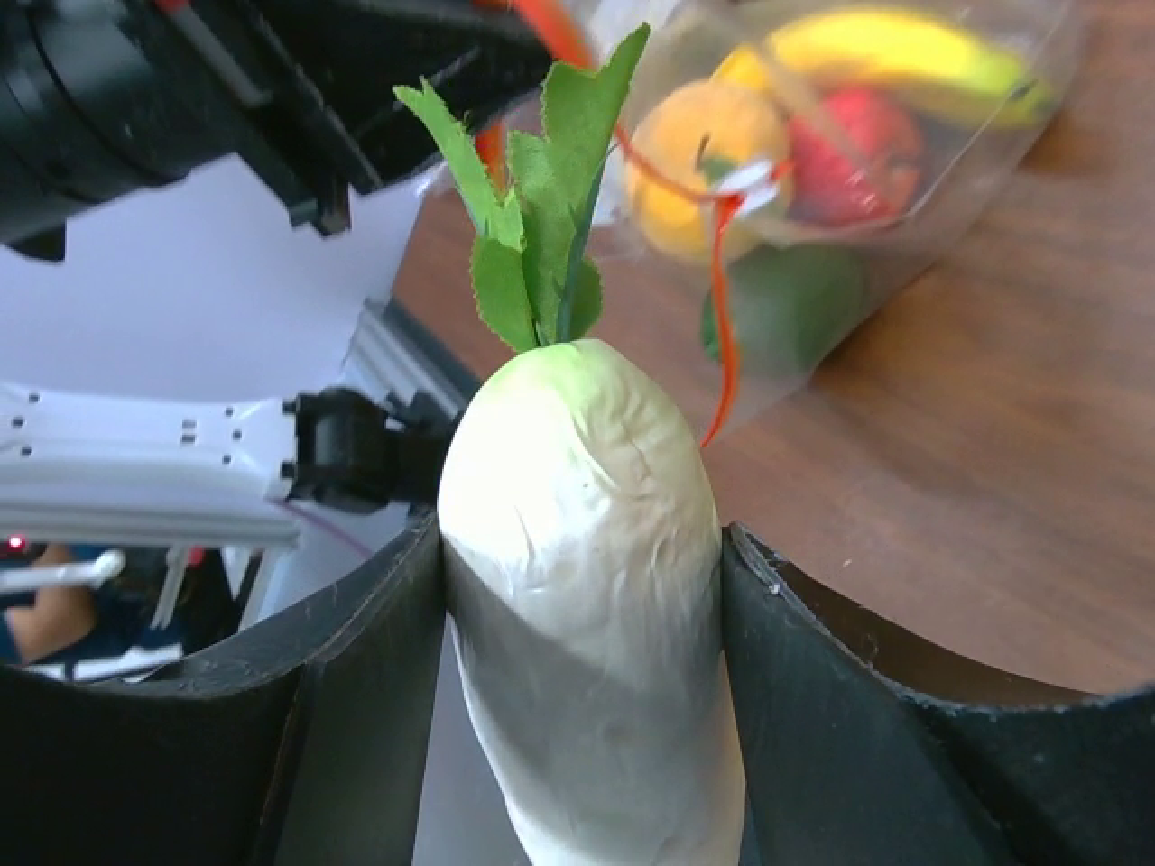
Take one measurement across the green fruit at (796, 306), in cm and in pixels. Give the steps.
Actual span: about 6.4 cm
Opposite edges: (796, 246), (796, 376)
Apparent span = 376 - 246 = 130 px
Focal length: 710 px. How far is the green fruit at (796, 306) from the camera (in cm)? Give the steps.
Depth = focal length * actual span / apparent span = 710 * 6.4 / 130 = 35.0 cm
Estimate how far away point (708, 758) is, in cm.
12.9
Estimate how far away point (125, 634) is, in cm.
147.6
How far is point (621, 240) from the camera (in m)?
0.501
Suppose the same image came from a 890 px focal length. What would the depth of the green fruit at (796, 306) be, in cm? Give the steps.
Depth = focal length * actual span / apparent span = 890 * 6.4 / 130 = 43.8 cm
